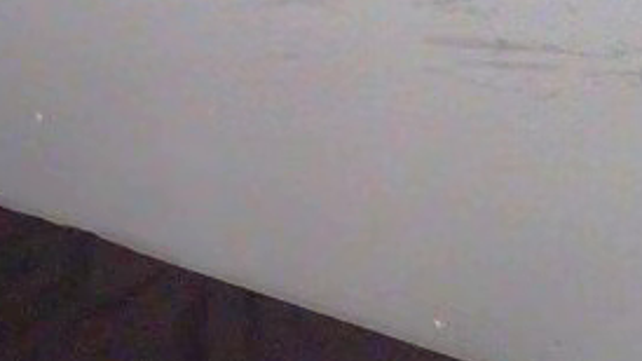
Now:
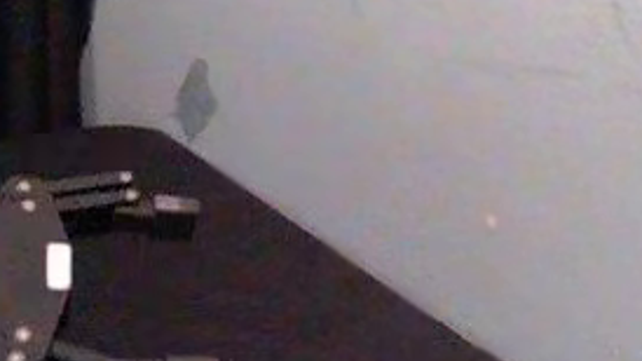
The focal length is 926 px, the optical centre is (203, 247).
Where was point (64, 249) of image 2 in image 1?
out of view
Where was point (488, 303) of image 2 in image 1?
[60, 186]
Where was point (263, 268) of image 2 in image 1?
out of view
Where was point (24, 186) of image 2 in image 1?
out of view
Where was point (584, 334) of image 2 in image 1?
[126, 183]
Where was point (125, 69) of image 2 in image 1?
out of view
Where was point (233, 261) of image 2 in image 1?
out of view
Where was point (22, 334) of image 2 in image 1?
out of view
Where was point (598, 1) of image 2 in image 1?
out of view
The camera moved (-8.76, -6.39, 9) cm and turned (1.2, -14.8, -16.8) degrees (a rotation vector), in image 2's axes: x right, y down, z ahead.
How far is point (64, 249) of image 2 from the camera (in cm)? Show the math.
Match in image 1: out of view, so can't triangulate
Estimated depth ≈ 33.2 cm
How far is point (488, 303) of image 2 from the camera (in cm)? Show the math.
Match in image 1: (60, 186)
Lens distortion: small
Corrected for the turn = (60, 186) rotated by (-1.2, 14.8, 16.8) degrees = (318, 202)
Disparity in x = 318 - 488 = -170 px
Pixels from centre = 318 - 203 = 115 px
Depth = (focal length · move right - pixels from centre · move ahead) / disparity = (926 · (-8.76) - 115 · 9) / (-170) = (-8111.76 - 1035) / (-170) = -9146.76 / (-170) = 53.8 cm
